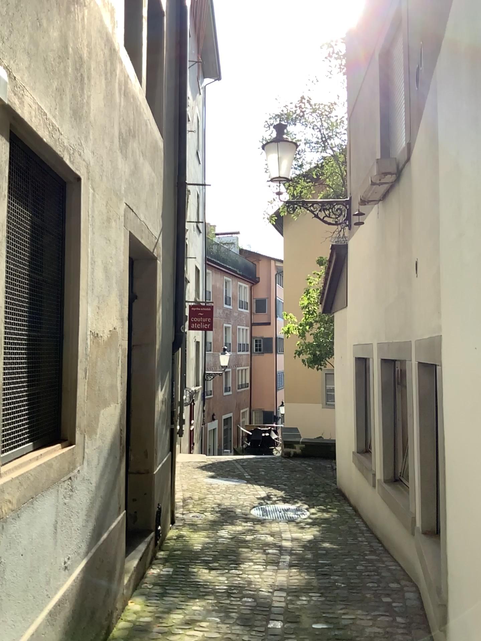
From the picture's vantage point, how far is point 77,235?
2.67m

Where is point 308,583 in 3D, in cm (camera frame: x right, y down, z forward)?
(49, 195, 394)

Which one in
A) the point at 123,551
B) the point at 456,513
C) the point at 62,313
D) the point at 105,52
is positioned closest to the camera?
the point at 456,513

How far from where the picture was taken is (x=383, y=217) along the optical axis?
496 cm

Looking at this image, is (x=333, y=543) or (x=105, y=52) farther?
(x=333, y=543)

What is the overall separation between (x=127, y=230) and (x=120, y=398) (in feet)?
3.94

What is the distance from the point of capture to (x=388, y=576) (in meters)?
4.09

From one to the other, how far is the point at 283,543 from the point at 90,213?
3.52 meters

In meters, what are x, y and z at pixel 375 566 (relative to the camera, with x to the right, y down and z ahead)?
(1.08, 1.99, 4.30)

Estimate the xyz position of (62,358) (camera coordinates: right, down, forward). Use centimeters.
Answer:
(-85, 19, 253)

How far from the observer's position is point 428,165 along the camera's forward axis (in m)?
3.16

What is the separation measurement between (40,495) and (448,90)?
237 cm

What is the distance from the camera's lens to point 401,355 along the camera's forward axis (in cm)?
417

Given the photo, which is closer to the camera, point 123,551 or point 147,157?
point 123,551

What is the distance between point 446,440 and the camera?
228 centimetres

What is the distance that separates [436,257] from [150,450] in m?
2.99

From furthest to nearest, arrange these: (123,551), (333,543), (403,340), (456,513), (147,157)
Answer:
(333,543) → (147,157) → (403,340) → (123,551) → (456,513)

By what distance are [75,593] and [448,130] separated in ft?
8.94

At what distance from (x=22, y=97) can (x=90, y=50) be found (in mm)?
1091

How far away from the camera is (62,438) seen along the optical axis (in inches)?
98.7

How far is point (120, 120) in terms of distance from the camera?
355 cm

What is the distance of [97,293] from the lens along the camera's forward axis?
291 cm
